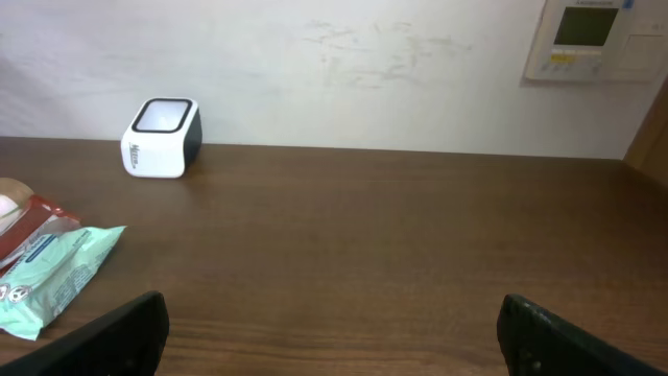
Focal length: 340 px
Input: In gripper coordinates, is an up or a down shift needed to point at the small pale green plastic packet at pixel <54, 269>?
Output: down
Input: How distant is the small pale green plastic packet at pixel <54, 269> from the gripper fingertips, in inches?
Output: 11.8 in
